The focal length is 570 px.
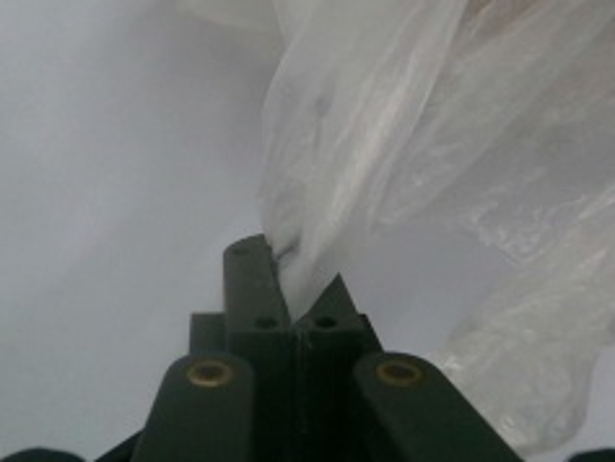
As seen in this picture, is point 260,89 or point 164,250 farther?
point 260,89

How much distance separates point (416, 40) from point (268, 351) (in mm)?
76

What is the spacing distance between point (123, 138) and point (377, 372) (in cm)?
12.0

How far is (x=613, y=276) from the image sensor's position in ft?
0.587

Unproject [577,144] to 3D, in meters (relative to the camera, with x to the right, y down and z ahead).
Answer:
(0.080, -0.026, 0.186)

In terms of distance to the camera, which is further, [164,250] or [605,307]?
[605,307]

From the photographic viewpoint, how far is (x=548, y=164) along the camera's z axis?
18.3cm

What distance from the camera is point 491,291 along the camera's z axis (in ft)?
0.550

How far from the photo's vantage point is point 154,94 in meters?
0.174

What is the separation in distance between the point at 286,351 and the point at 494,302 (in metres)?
0.100

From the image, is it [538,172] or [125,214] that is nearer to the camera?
[125,214]

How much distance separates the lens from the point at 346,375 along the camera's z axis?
81mm

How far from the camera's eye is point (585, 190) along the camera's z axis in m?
0.185

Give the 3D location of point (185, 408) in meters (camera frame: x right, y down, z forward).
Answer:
(-0.014, 0.021, 0.064)

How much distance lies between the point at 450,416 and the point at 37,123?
0.475 feet

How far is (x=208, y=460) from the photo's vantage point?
0.056m

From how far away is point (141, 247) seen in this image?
15.1 centimetres

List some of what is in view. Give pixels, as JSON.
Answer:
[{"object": "film", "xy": [317, 260]}]
